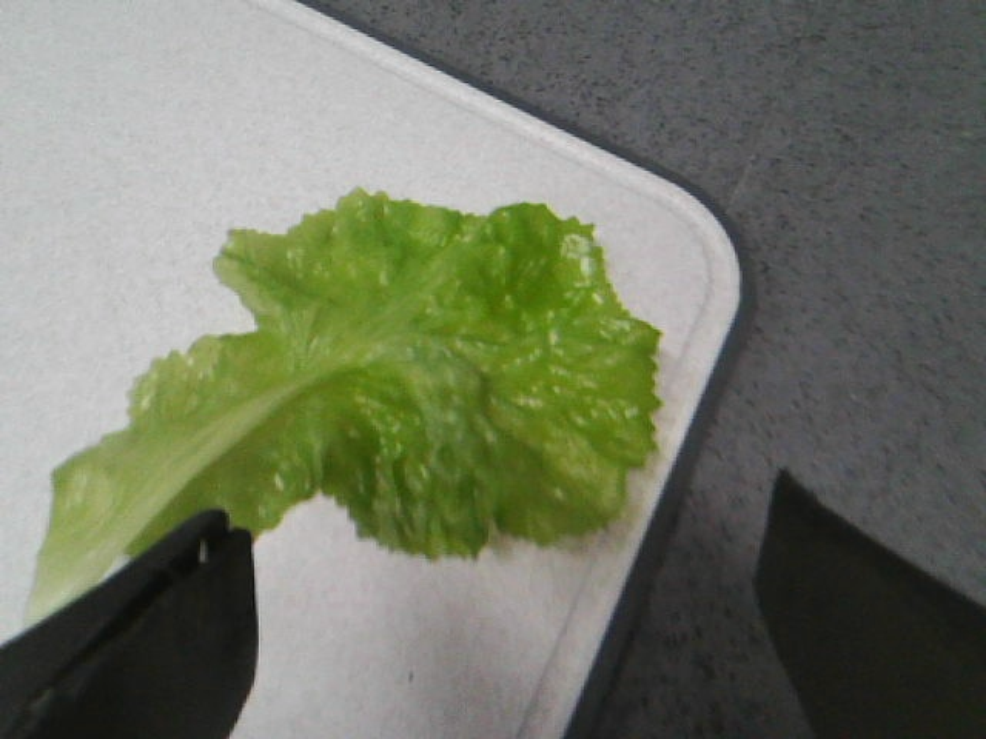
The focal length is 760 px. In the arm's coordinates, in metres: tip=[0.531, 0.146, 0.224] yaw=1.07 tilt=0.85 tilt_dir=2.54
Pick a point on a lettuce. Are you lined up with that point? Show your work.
Lettuce: pixel (442, 370)
Where the gripper would land, going straight down: (467, 639)
Offset right in the image ~ -0.009 m
Offset up in the image ~ 0.061 m
Image right, in the arm's axes = (cos(yaw), sin(yaw)) = (cos(1.07), sin(1.07)) = (0.480, 0.877)
Image up, in the arm's axes = (-sin(yaw), cos(yaw)) = (-0.877, 0.480)
Move = offset right * image right + offset up * image up = -0.009 * (0.480, 0.877) + 0.061 * (-0.877, 0.480) = (-0.058, 0.021) m
Goal = tip + move = (0.531, 0.146) + (-0.058, 0.021) = (0.473, 0.167) m
Distance to move = sqrt((-0.058)**2 + 0.021**2) = 0.062 m
Lined up (within 0.02 m)? 0.062 >= 0.02, so no
